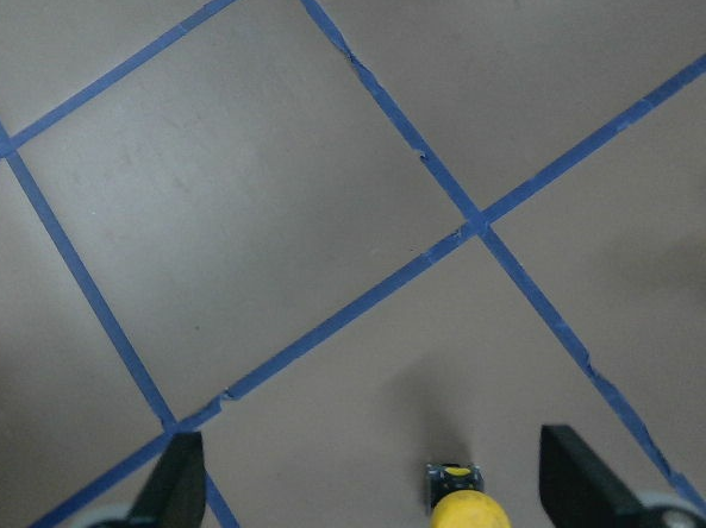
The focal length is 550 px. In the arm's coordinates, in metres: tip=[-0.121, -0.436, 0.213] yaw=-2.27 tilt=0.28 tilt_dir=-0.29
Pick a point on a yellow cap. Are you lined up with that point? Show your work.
Yellow cap: at (463, 509)
Going straight down, the gripper lands at: (384, 372)
Offset right in the picture ≈ 0.043 m
Offset up in the picture ≈ -0.073 m
Picture right, in the arm's axes = (cos(yaw), sin(yaw)) = (cos(-2.27), sin(-2.27)) = (-0.644, -0.765)
Picture up, in the arm's axes = (-sin(yaw), cos(yaw)) = (0.765, -0.644)
Move = offset right × picture right + offset up × picture up = 0.043 × (-0.644, -0.765) + (-0.073) × (0.765, -0.644) = (-0.084, 0.014) m
New position = tip + move = (-0.121, -0.436) + (-0.084, 0.014) = (-0.205, -0.422) m
Length of the move = √((-0.084)² + 0.014²) = 0.085 m
Lined up (within 0.02 m)? 0.085 ≥ 0.02, so no
